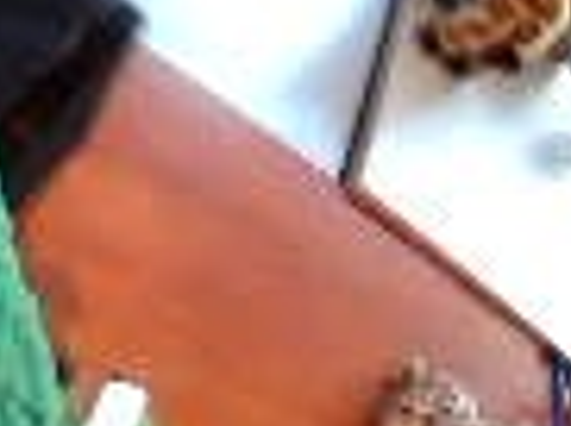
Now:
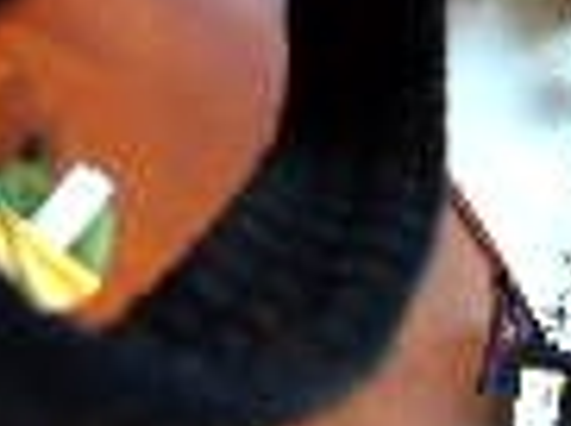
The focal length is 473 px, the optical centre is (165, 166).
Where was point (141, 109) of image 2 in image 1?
[160, 302]
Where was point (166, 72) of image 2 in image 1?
[177, 258]
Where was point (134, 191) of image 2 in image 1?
[169, 387]
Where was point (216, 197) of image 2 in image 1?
[250, 372]
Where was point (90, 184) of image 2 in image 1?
[126, 393]
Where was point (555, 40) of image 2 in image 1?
[540, 99]
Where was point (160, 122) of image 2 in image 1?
[181, 310]
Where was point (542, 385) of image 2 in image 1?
out of view
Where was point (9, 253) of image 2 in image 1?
out of view
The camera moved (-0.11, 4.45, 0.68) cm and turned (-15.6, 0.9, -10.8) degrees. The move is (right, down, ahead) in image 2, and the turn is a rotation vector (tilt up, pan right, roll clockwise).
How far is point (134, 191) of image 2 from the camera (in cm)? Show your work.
Match in image 1: (169, 387)
Lens distortion: too large to triangulate
Estimated depth ≈ 34.2 cm
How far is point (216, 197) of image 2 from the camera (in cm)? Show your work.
Match in image 1: (250, 372)
Lens distortion: too large to triangulate
Estimated depth ≈ 36.9 cm
